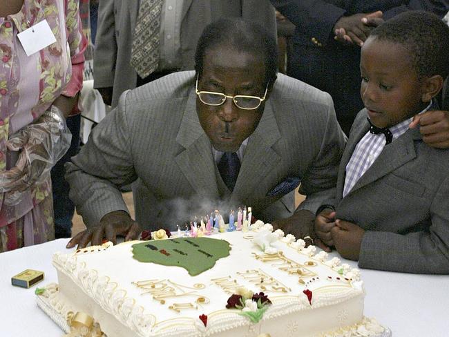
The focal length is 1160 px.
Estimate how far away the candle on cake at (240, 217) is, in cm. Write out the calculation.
Endpoints: (240, 208), (239, 230)
Physical size: about 4.0 cm
Size in pixels = sqrt((240 - 239)^2 + (230 - 208)^2) = 22 px
Distance from the camera = focal length * physical size / size in pixels = 1160 * 4.0 / 22 = 210.9 cm
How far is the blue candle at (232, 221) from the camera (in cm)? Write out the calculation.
Endpoints: (233, 210), (231, 231)
Physical size: about 3.8 cm
Size in pixels = sqrt((233 - 231)^2 + (231 - 210)^2) = 21 px
Distance from the camera = focal length * physical size / size in pixels = 1160 * 3.8 / 21 = 209.9 cm
